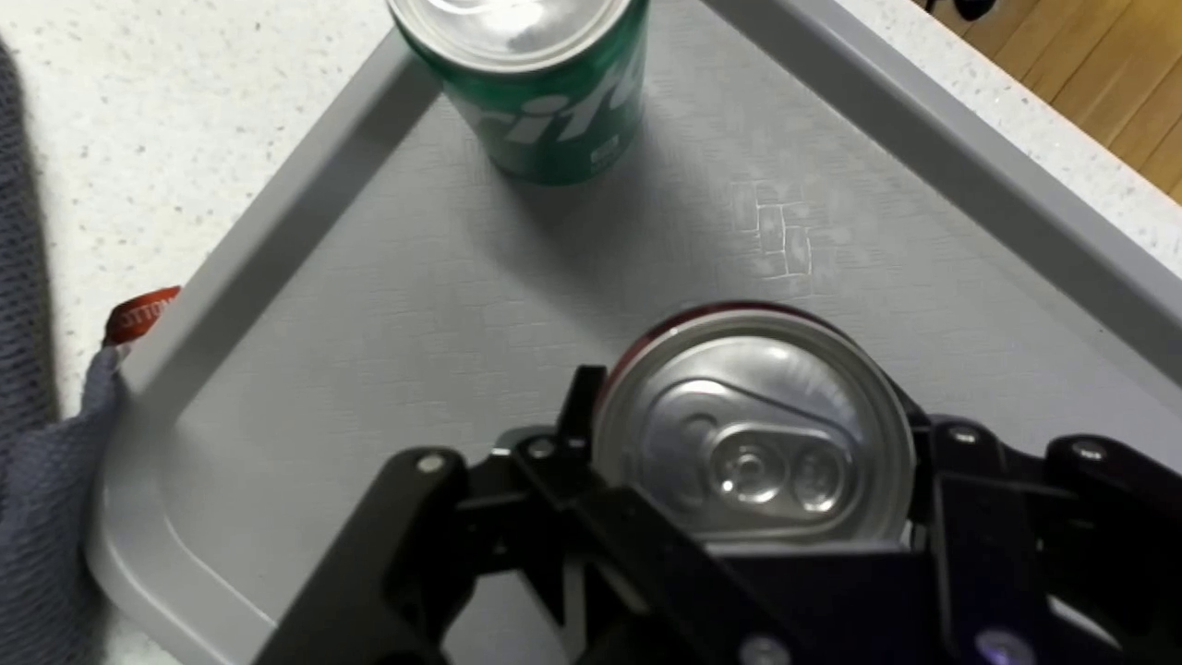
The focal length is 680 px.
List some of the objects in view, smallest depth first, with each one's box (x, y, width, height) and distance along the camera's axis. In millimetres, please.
- green soda can: [388, 0, 261, 185]; 143 mm
- gray cloth towel: [0, 45, 117, 620]; 213 mm
- gray plastic tray: [88, 0, 1094, 665]; 237 mm

